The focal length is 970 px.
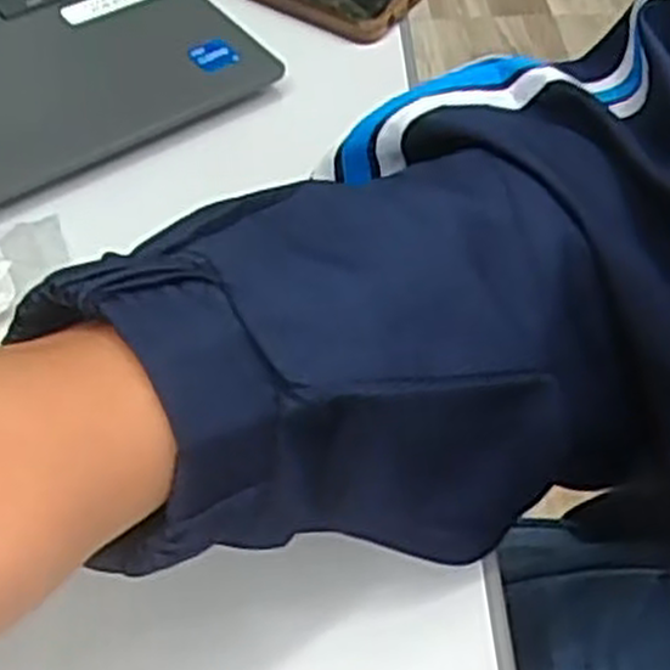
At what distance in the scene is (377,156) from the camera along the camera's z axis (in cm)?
32.1

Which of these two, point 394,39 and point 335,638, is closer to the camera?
point 335,638

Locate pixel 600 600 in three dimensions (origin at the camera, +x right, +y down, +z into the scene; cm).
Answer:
(11.7, 11.6, 43.8)

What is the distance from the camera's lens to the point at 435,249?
0.242 m

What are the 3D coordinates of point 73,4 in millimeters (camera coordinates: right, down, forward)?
(-116, -147, 420)

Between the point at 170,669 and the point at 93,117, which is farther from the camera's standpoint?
the point at 93,117

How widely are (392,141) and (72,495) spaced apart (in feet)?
0.602

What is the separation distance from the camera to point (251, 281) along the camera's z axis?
0.683 ft

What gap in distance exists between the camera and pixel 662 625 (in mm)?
427

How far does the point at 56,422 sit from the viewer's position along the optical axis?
17.1 cm

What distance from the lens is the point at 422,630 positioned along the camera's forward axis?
270 millimetres

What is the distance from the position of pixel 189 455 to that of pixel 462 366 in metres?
0.071

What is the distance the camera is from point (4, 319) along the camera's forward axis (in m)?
0.327

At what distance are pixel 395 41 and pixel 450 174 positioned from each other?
203 millimetres

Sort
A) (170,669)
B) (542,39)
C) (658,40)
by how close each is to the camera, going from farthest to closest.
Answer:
(542,39)
(658,40)
(170,669)

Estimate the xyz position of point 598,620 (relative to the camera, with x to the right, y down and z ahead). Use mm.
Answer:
(114, 123, 430)

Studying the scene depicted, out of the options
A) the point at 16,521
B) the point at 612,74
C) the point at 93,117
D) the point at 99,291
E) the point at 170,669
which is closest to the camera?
the point at 16,521

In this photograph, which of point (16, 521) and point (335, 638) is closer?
point (16, 521)

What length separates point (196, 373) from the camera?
0.192 meters

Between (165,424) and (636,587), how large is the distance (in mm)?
324

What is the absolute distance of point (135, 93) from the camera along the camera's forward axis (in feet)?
1.449

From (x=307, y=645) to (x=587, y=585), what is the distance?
0.217 m

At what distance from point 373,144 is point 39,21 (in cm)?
19.3
